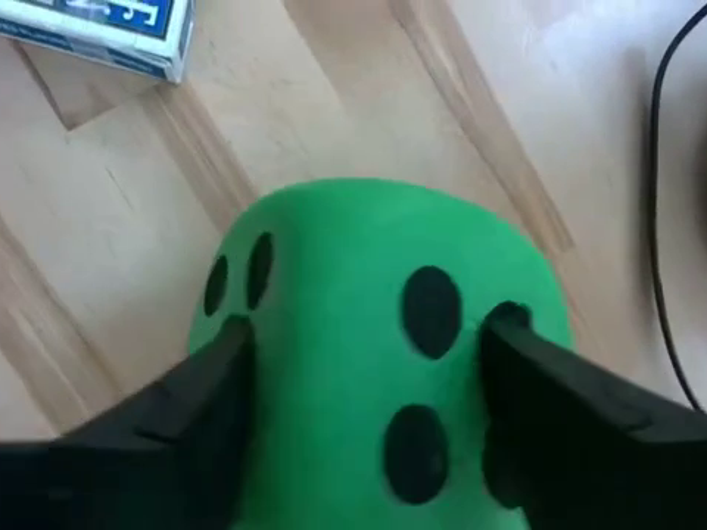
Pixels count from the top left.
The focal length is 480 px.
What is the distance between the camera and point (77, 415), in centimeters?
16.4 cm.
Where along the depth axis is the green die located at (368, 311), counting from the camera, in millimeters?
85 mm.
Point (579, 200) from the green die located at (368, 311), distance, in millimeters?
161 mm.
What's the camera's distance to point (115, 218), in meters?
0.161 m.
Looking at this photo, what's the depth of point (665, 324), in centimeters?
22.5 cm.
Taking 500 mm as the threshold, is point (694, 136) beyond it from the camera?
Nope.
